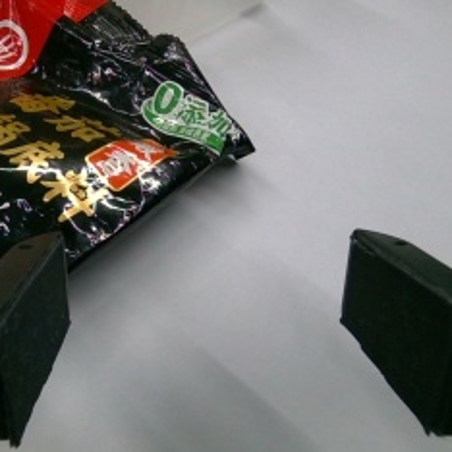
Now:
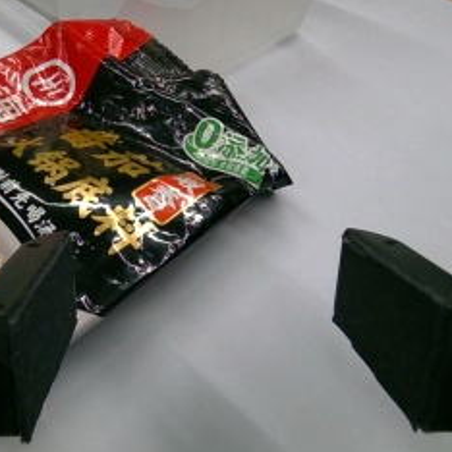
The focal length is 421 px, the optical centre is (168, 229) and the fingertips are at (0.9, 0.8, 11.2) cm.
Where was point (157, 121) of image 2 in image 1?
[114, 86]
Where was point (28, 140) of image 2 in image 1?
out of view
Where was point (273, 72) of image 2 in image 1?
[237, 42]
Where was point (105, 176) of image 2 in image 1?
[56, 141]
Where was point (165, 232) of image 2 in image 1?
[120, 199]
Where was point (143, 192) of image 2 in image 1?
[97, 157]
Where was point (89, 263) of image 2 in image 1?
[37, 231]
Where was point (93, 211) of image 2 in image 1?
[42, 176]
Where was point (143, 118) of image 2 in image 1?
[100, 83]
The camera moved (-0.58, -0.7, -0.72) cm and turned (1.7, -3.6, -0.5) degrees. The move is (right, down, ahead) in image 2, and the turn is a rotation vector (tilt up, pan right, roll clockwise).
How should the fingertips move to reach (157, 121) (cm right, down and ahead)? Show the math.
Same point in image 1: (114, 86)
Lens distortion: small
Without the rotation = (114, 86) rotated by (-1.7, 3.6, 0.5) degrees = (142, 100)
Disparity in y = 100 - 121 = -21 px
Pixels from centre = 100 - 229 = -129 px
Depth = (focal length × move down - pixels from centre × move ahead) / disparity = (421 × (-0.7) - (-129) × (-0.72)) / (-21) = (-294.7 - 92.88) / (-21) = -387.58 / (-21) = 18.5 cm
Right of the camera = (x - centre x) × depth / focal length = (157 - 168) × 18.5 / 421 = -0.5 cm
Down from the camera = (y - centre y) × depth / focal length = (121 - 229) × 18.5 / 421 = -4.7 cm
From the fingertips = (right, down, depth) - fingertips = (-0.5, -4.7, 18.5) - (0.9, 0.8, 11.2) = (-1.4, -5.5, 7.3) cm
Between the fingers? no
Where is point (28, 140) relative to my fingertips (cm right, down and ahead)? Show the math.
Same point in image 1: out of view, so can't triangulate
Estimated depth ≈ 17.1 cm
Right of the camera = (x - centre x) × depth / focal length = (28 - 168) × 17.1 / 421 = -5.7 cm
Down from the camera = (y - centre y) × depth / focal length = (140 - 229) × 17.1 / 421 = -3.6 cm
From the fingertips = (right, down, depth) - fingertips = (-5.7, -3.6, 17.1) - (0.9, 0.8, 11.2) = (-6.6, -4.4, 5.9) cm
Between the fingers? no
